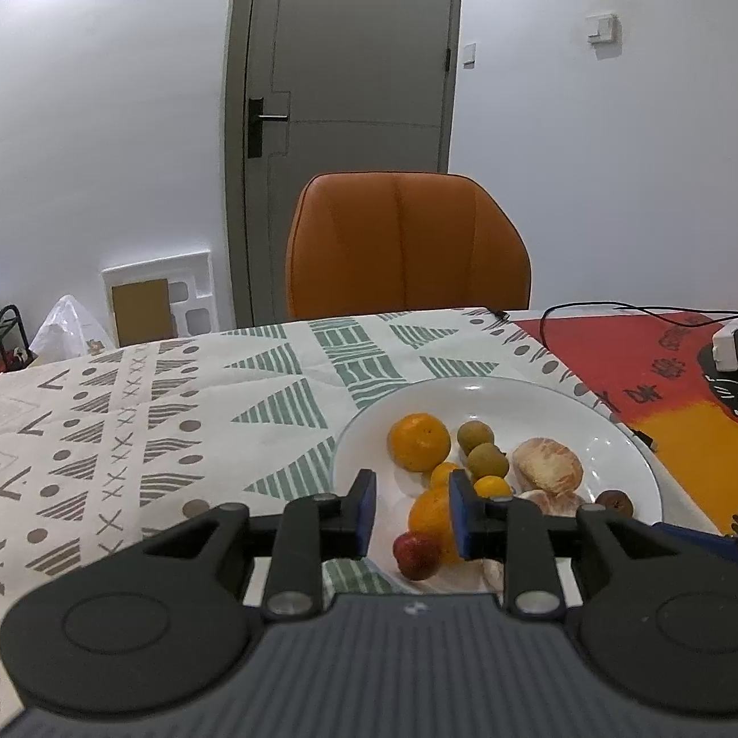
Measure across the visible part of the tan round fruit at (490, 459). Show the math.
Real span ≈ 2.7 cm
Endpoints: (467, 461), (507, 459)
Apparent span = √((507 − 467)² + (461 − 459)²) = 40 px
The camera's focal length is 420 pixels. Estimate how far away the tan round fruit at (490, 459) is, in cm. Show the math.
Distance from the camera = focal length × real span / apparent span = 420 × 2.7 / 40 = 28.4 cm
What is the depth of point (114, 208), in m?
1.18
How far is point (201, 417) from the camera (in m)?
0.32
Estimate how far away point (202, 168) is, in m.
1.26
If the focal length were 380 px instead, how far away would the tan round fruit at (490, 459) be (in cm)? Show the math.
Distance from the camera = focal length × real span / apparent span = 380 × 2.7 / 40 = 25.6 cm
